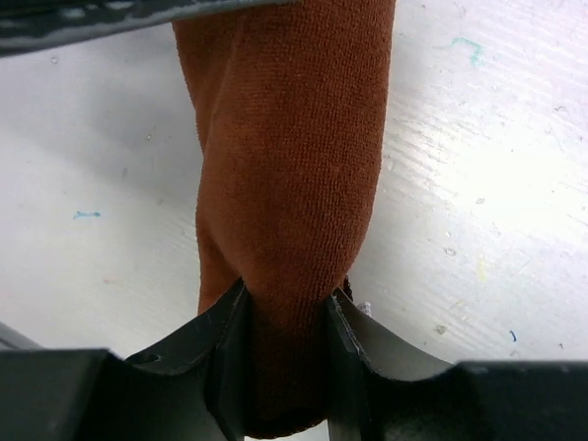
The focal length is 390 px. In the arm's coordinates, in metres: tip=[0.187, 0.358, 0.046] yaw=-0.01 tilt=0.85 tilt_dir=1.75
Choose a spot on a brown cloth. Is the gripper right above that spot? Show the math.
Brown cloth: pixel (287, 79)
Going straight down, the gripper lands at: (286, 287)
Offset right in the image ≈ 0.007 m
Offset up in the image ≈ 0.066 m
Image right, in the arm's axes = (cos(yaw), sin(yaw)) = (cos(-0.01), sin(-0.01)) = (1.000, -0.010)
Image up, in the arm's axes = (-sin(yaw), cos(yaw)) = (0.010, 1.000)
Move = offset right × image right + offset up × image up = 0.007 × (1.000, -0.010) + 0.066 × (0.010, 1.000) = (0.008, 0.066) m
New position = tip + move = (0.187, 0.358) + (0.008, 0.066) = (0.195, 0.424) m
Distance to move = √(0.008² + 0.066²) = 0.066 m
Lined up (within 0.02 m)? 0.066 ≥ 0.02, so no
